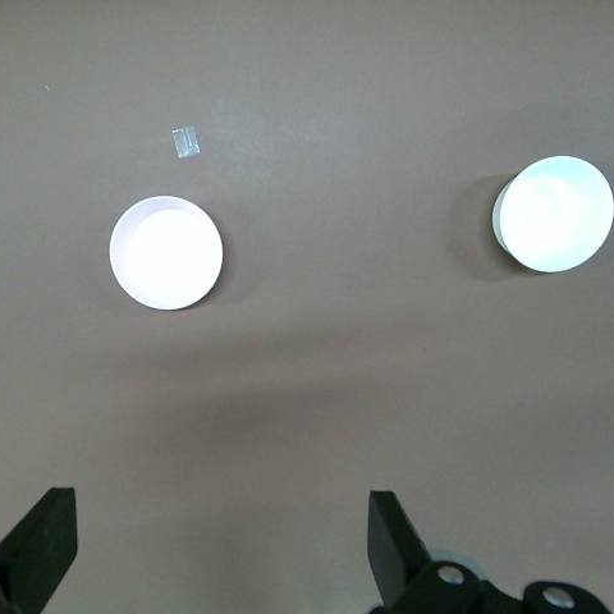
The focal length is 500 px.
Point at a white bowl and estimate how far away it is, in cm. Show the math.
Pixel: (555, 212)
Endpoints: (516, 175), (595, 253)
Size in pixels = sqrt((595 - 516)^2 + (253 - 175)^2) = 111 px
Physical size ≈ 11.5 cm
Distance from the camera = focal length * physical size / size in pixels = 500 * 11.5 / 111 = 51.8 cm
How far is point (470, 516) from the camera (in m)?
0.609
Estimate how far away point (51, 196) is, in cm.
55.3
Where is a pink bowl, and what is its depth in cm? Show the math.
Pixel: (165, 251)
Endpoints: (109, 253), (223, 253)
Size in pixels = 223 - 109 = 114 px
Physical size ≈ 12.3 cm
Distance from the camera = focal length * physical size / size in pixels = 500 * 12.3 / 114 = 53.9 cm
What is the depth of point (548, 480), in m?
0.599
